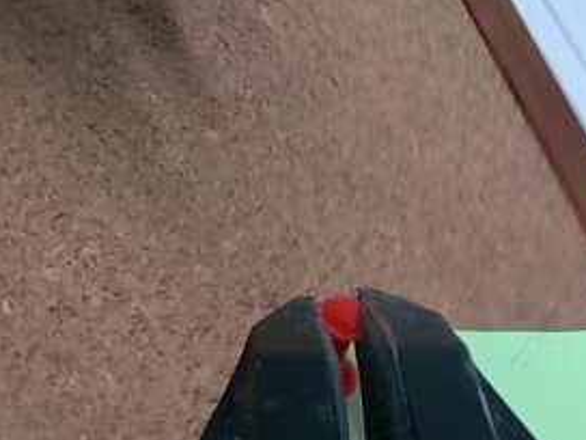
How much distance separates the camera from the spot at pixel [91, 223] in cm? A rough figure will do.
Answer: 17 cm
How much distance separates the camera from the spot at pixel [33, 203] in cm? A rough figure will do.
Answer: 17 cm
How much distance separates the camera from the spot at pixel [317, 311] in cm? A rough figure will do.
Answer: 9 cm
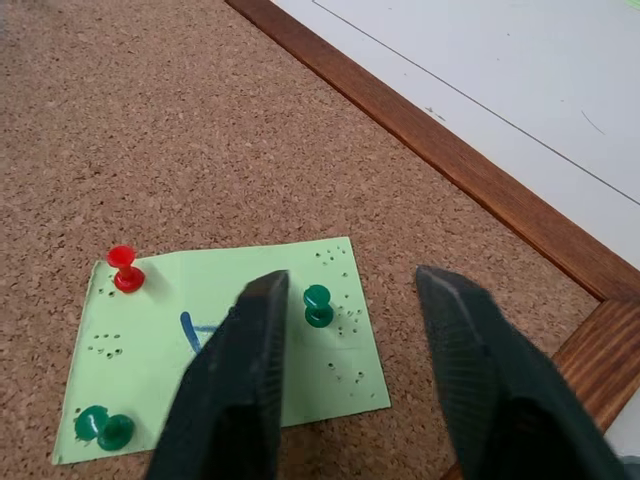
How much distance separates the camera from the light green square paper note seen at [168, 365] in cm? A rough figure will do.
Answer: 10 cm
How much distance separates the camera from the spot at pixel [423, 346] in cm? A rough figure will do.
Answer: 11 cm
How much distance separates the camera from the spot at pixel [626, 197] in cm? A rough figure will do.
Answer: 17 cm
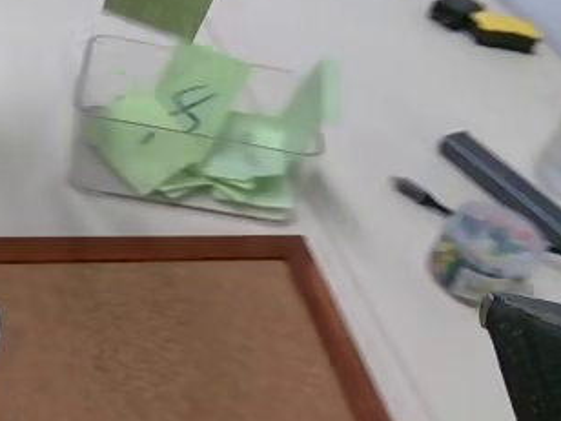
How much distance separates the camera from the spot at pixel [305, 308] in cm? A rough figure will do.
Answer: 39 cm
How much distance separates the camera from the spot at pixel [476, 163] in cm? A rough figure will do.
Answer: 57 cm
How much distance separates the camera from the spot at pixel [472, 172] in cm? A rough figure will do.
Answer: 57 cm
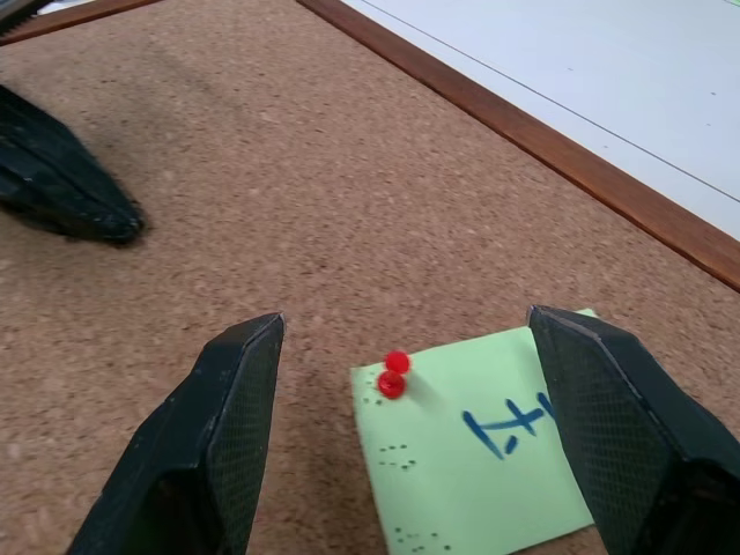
How much distance separates the camera from the green note seen at [486, 446] in cm? A rough figure will do.
Answer: 11 cm
How much distance separates the camera from the spot at pixel [486, 227] in cm? A rough figure will do.
Answer: 16 cm
How much distance separates the camera from the red pushpin seen at [396, 371] in cm? A rough figure will do.
Answer: 11 cm
